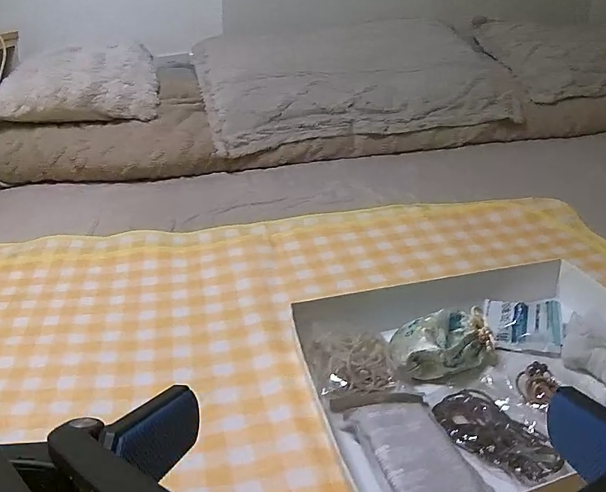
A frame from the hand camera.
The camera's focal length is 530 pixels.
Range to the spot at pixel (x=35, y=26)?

I'd say 1.200 meters.

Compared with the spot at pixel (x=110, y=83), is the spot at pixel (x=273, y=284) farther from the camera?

No

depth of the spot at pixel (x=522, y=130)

Somewhere near 1.150 meters.

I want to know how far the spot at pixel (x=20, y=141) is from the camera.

Roughly 0.962 meters.

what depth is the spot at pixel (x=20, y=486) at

0.071 meters, roughly.

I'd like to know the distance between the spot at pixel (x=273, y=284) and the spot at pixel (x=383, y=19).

Estimated: 0.991 meters.

